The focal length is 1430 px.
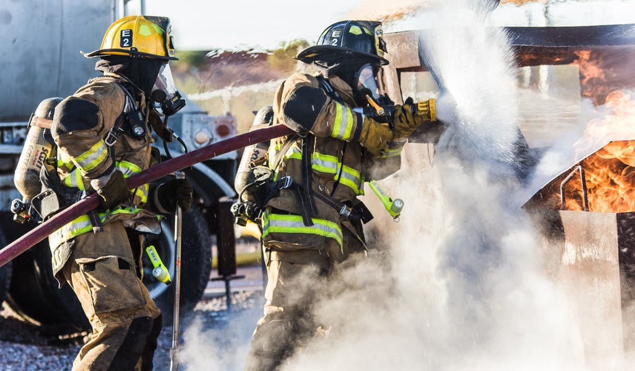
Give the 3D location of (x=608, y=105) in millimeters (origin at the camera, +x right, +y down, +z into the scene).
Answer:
(1549, -425, 7613)

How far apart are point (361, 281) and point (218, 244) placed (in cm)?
462

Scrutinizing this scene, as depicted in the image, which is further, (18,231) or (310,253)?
(18,231)

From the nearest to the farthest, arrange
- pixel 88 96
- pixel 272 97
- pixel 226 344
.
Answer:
pixel 88 96 < pixel 226 344 < pixel 272 97

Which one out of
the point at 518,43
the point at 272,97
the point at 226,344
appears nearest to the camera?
the point at 518,43

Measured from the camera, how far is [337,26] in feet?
24.8

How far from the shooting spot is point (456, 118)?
748 cm

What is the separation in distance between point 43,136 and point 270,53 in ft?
18.0

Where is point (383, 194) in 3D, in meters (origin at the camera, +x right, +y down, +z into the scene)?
(0.36, 0.05, 7.68)

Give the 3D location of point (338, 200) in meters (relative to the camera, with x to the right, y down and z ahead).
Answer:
(0.11, 0.08, 7.36)

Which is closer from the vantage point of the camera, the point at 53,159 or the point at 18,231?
the point at 53,159

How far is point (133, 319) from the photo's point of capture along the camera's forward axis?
21.7 ft

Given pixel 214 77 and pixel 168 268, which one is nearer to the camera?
pixel 168 268

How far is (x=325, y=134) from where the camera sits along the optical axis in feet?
22.7

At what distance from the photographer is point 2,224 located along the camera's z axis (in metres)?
11.5

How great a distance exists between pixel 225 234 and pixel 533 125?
17.4 ft

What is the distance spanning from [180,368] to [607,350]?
428 cm

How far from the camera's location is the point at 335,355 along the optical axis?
26.6 ft

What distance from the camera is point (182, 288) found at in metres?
11.7

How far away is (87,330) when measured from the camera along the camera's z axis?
12.0 meters

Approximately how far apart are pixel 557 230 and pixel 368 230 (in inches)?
103

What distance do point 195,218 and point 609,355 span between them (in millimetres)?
6249

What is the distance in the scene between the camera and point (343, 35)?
24.4 ft
